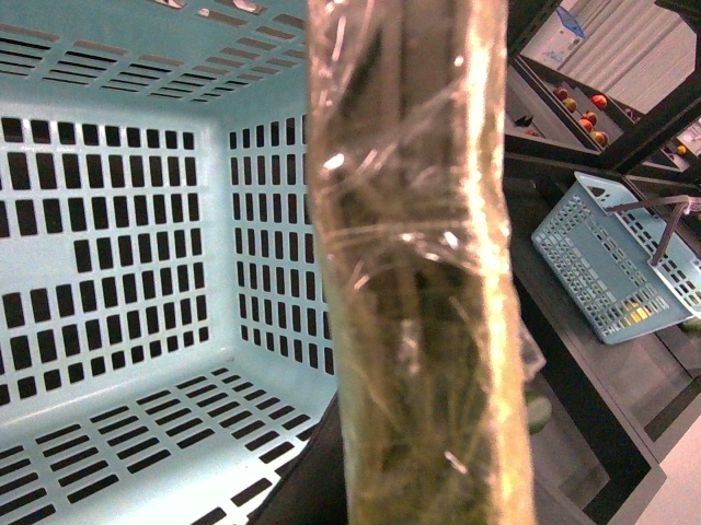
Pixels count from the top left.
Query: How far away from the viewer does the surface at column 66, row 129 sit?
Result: 10.0 in
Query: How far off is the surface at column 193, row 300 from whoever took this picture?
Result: 13.0 in
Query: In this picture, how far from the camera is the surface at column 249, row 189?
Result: 12.2 in
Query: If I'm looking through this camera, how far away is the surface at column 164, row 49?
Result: 8.1 in
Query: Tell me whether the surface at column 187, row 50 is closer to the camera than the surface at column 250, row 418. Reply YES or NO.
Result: YES
